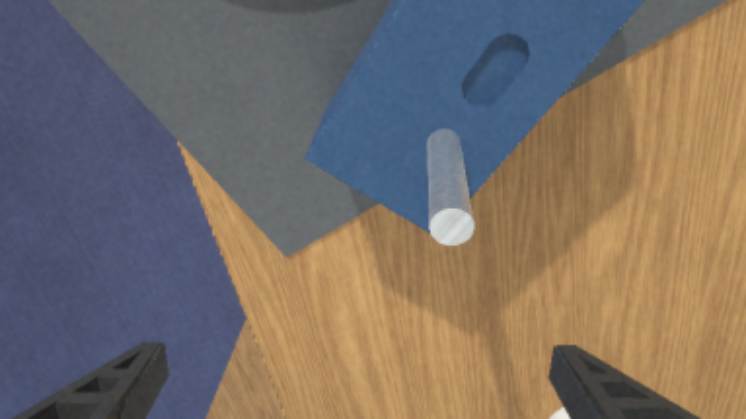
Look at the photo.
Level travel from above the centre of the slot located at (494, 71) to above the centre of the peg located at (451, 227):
3.6 centimetres
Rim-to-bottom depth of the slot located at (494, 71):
0.4 centimetres
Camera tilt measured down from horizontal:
59 deg
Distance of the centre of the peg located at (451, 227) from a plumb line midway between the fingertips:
3.2 centimetres
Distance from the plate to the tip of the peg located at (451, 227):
6.7 centimetres
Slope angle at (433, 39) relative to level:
0 deg
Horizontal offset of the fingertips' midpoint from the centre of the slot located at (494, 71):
6.6 centimetres
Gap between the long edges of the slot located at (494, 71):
1.7 centimetres
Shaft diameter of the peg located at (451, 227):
1.4 centimetres
